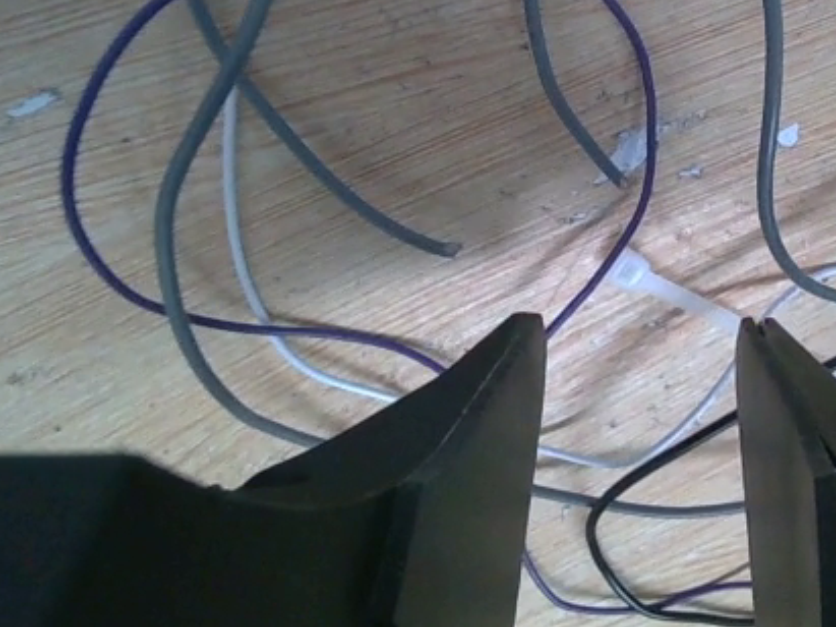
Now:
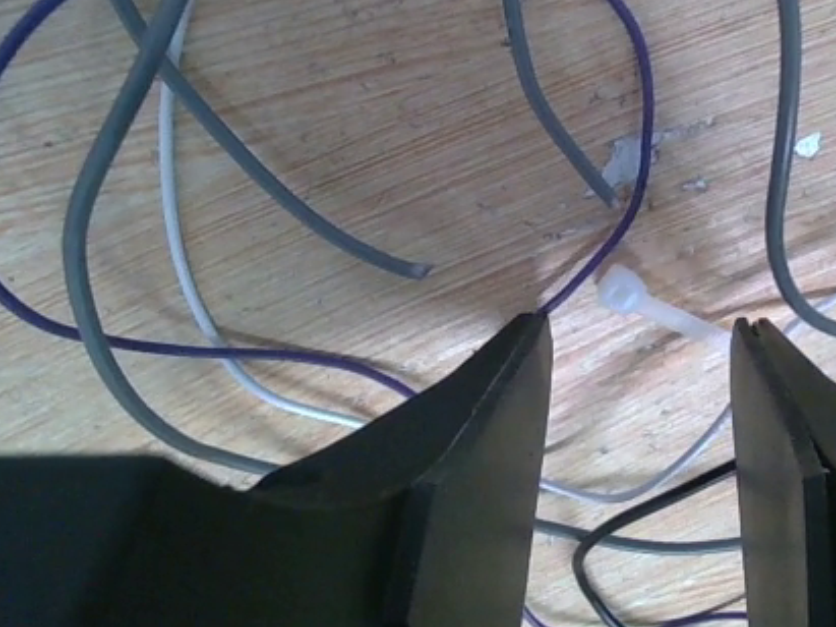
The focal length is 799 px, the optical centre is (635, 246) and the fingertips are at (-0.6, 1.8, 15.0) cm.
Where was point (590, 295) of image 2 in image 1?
[598, 274]
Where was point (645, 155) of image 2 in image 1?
[650, 144]
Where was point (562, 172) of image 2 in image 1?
[575, 161]
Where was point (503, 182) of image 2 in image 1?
[522, 170]
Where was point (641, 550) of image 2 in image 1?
[647, 517]
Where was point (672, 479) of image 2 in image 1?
[672, 441]
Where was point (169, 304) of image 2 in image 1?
[224, 286]
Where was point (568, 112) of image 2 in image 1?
[580, 107]
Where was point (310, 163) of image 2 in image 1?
[354, 155]
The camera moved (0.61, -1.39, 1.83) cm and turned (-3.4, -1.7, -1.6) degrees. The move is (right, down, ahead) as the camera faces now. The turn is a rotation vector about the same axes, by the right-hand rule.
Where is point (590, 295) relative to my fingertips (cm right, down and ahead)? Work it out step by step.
In image 1: (598, 274)
Lens distortion: small
Corrected for the turn = (598, 274) rotated by (3.4, 1.7, 1.6) degrees = (622, 226)
Shift in y = 226 − 295 = -69 px
Pixels from centre = 226 − 246 = -20 px
Depth = (focal length × move down − pixels from centre × move ahead) / shift = (799 × (-1.39) − (-20) × 1.83) / (-69) = (-1110.61 − (-36.6)) / (-69) = -1074.01 / (-69) = 15.6 cm
Right of the camera = (x − centre x) × depth / focal length = (590 − 635) × 15.6 / 799 = -0.9 cm
Down from the camera = (y − centre y) × depth / focal length = (295 − 246) × 15.6 / 799 = 1.0 cm
From the fingertips = (right, down, depth) − fingertips = (-0.9, 1.0, 15.6) − (-0.6, 1.8, 15.0) = (-0.3, -0.8, 0.6) cm
Between the fingers? maybe
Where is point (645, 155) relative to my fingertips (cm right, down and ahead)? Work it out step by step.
In image 1: (650, 144)
Lens distortion: small
Corrected for the turn = (650, 144) rotated by (3.4, 1.7, 1.6) degrees = (678, 96)
Shift in y = 96 − 155 = -59 px
Pixels from centre = 96 − 246 = -150 px
Depth = (focal length × move down − pixels from centre × move ahead) / shift = (799 × (-1.39) − (-150) × 1.83) / (-59) = (-1110.61 − (-274.5)) / (-59) = -836.11 / (-59) = 14.2 cm
Right of the camera = (x − centre x) × depth / focal length = (645 − 635) × 14.2 / 799 = 0.2 cm
Down from the camera = (y − centre y) × depth / focal length = (155 − 246) × 14.2 / 799 = -1.6 cm
From the fingertips = (right, down, depth) − fingertips = (0.2, -1.6, 14.2) − (-0.6, 1.8, 15.0) = (0.8, -3.4, -0.8) cm
Between the fingers? no
